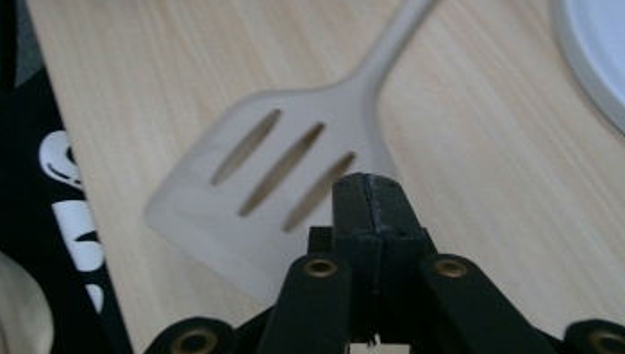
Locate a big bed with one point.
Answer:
can't see any big bed
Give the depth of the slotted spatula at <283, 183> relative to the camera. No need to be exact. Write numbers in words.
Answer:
seven inches
